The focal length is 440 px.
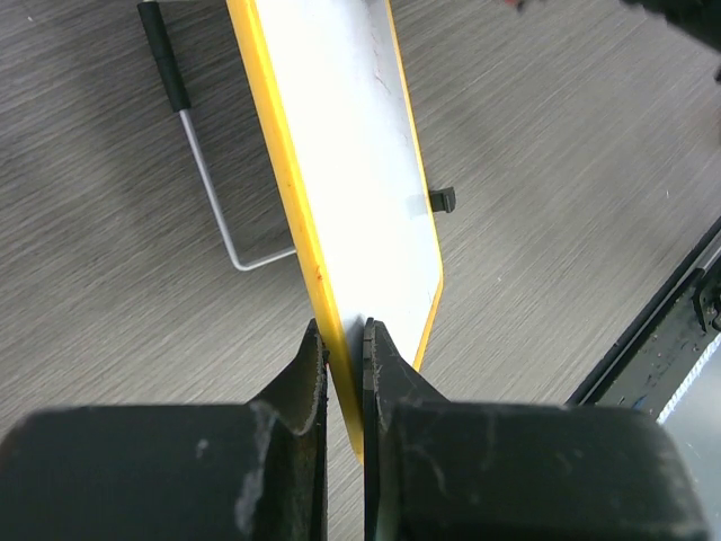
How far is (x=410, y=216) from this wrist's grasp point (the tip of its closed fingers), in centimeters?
10.6

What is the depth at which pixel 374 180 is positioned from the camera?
0.592 feet

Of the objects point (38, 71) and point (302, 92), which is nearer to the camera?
point (302, 92)

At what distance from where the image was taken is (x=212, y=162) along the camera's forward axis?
0.857ft

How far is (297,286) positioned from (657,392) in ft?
1.667

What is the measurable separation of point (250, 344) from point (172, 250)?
0.250 feet

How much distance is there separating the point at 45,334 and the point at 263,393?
0.205 metres

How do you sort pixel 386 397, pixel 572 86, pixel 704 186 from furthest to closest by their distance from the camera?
pixel 704 186
pixel 572 86
pixel 386 397

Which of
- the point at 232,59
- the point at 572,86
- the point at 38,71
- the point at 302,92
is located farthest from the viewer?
the point at 572,86

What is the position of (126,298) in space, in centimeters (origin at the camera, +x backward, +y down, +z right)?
(-24.7, 1.4, -13.2)

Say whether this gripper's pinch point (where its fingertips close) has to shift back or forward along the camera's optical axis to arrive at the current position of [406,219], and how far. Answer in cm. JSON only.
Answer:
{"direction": "forward", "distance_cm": 7.7}

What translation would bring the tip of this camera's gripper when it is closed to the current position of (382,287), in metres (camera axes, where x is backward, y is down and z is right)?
(-0.018, -0.013, 0.011)

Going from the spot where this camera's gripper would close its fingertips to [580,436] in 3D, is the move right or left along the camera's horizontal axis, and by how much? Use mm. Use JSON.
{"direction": "right", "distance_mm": 20}

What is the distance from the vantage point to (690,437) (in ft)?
2.030

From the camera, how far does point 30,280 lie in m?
0.224

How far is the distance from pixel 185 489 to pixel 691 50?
674 mm

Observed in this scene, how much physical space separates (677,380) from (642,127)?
334mm

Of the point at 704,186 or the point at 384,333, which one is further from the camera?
the point at 704,186

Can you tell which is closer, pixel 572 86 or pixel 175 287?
pixel 175 287

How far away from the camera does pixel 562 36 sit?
39.7 centimetres

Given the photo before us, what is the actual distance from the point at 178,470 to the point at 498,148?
0.385 meters

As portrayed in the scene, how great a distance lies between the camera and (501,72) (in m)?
0.366

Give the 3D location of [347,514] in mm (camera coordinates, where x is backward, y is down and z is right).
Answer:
(-340, 187, -11)

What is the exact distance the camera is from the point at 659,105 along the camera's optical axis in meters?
0.488

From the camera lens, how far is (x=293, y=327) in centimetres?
29.9

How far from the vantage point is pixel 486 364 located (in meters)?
0.396

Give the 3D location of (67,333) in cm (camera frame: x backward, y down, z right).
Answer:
(-23.4, 3.2, -15.8)
